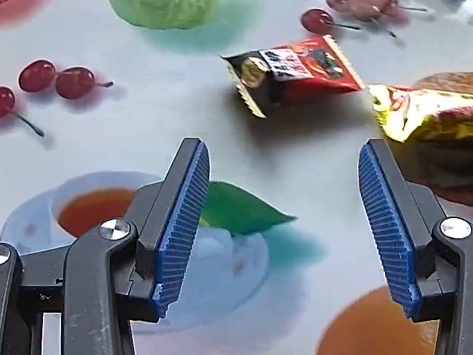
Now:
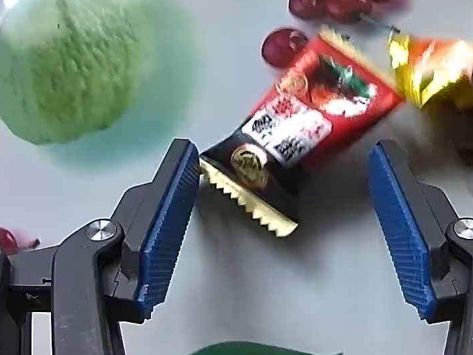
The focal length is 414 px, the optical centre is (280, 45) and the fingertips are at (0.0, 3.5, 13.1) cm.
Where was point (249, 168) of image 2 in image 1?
[252, 71]
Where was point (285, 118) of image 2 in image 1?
[286, 59]
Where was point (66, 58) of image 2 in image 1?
out of view
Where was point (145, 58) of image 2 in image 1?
out of view
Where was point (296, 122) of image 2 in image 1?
[291, 64]
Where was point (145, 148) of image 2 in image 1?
[208, 49]
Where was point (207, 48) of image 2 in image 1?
[266, 4]
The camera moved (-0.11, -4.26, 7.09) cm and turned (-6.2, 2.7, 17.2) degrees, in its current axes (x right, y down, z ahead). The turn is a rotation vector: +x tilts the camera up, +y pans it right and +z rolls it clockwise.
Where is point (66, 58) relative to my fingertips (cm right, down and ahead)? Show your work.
Same point in image 1: out of view, so can't triangulate
Estimated depth ≈ 14.5 cm
Right of the camera ≈ -8.3 cm
Down from the camera ≈ 0.5 cm
From the fingertips = (right, down, depth) - fingertips = (-8.3, 0.5, 14.5) - (0.0, 3.5, 13.1) = (-8.3, -3.0, 1.4) cm
Between the fingers? no
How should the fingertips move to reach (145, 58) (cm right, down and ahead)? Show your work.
Same point in image 1: out of view, so can't triangulate
Estimated depth ≈ 14.8 cm
Right of the camera ≈ -5.0 cm
Down from the camera ≈ 0.5 cm
From the fingertips = (right, down, depth) - fingertips = (-5.0, 0.5, 14.8) - (0.0, 3.5, 13.1) = (-5.0, -3.0, 1.7) cm
Between the fingers? no
